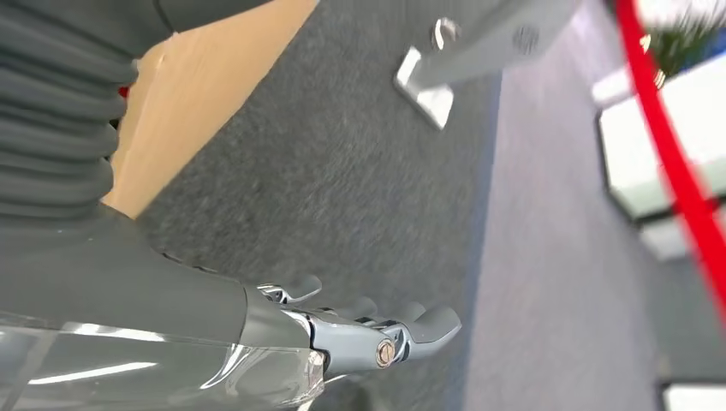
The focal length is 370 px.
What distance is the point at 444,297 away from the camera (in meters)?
1.65

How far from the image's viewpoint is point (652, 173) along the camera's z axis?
2.66m

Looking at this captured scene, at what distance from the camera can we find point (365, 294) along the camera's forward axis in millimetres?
1392

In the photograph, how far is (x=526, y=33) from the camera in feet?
4.16

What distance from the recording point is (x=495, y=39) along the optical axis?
1315 millimetres
